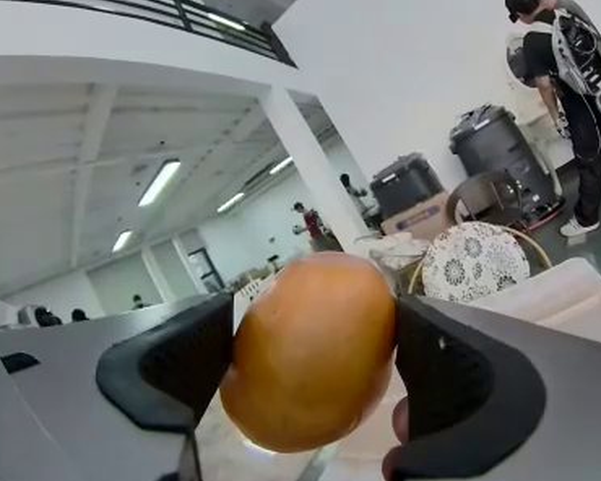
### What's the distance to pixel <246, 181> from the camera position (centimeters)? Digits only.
520.1

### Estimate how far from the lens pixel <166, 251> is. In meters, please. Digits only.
5.244

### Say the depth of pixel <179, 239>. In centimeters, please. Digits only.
526.5

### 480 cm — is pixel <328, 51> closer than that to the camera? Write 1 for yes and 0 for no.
1

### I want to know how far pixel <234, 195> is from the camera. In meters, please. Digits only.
5.262

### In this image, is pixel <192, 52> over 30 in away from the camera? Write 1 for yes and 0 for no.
1

